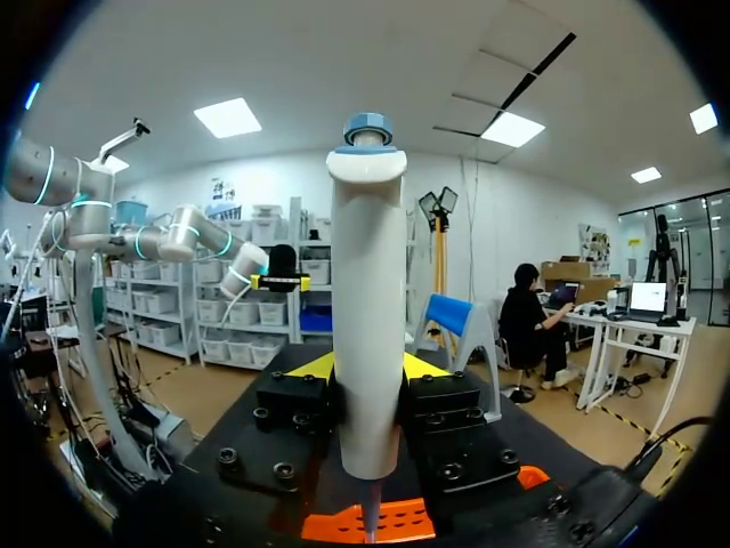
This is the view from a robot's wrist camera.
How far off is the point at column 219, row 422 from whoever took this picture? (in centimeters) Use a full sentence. The z-distance from the camera to the point at column 219, row 422 is 36.6 centimeters.
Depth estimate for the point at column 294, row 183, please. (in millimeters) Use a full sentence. The z-distance from the camera to the point at column 294, row 183 is 2729 millimeters.
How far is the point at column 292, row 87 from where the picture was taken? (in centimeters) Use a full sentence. The point at column 292, row 87 appears at a camera distance of 157.1 centimeters.
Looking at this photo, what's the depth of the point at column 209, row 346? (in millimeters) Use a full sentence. From the viewpoint of this photo, the point at column 209, row 346 is 2059 millimeters away.
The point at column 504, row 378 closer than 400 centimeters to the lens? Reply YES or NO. YES
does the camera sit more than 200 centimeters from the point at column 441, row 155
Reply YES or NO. YES
